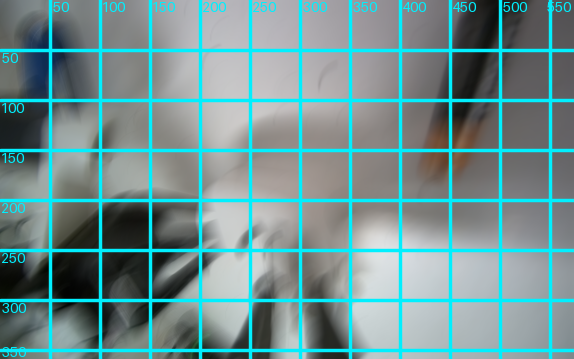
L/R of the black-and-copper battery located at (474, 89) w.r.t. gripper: right
